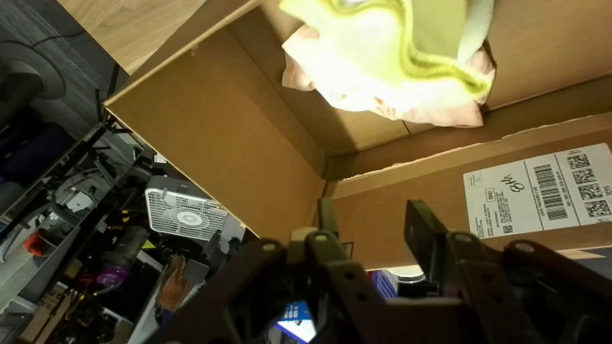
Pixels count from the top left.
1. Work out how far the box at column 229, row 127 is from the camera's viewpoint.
0.480 m
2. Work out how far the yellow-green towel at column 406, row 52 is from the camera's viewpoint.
0.387 m
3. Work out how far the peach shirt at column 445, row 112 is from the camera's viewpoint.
0.532 m
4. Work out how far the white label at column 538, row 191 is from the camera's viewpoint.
0.399 m
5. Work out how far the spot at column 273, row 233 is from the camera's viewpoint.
0.500 m
